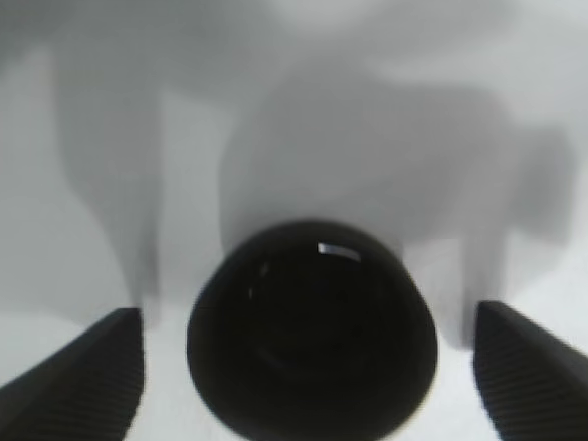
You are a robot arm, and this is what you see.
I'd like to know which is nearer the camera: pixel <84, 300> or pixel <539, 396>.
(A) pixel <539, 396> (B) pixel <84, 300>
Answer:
(A)
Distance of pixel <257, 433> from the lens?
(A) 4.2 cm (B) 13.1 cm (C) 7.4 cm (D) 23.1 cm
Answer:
(B)
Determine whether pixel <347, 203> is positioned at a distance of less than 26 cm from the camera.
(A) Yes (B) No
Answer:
(A)
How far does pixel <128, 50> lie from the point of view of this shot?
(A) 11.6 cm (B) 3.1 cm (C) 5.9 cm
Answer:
(A)
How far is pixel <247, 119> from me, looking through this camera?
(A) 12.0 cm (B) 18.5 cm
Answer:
(A)
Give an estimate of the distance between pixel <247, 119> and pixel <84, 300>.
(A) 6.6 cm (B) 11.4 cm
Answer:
(A)
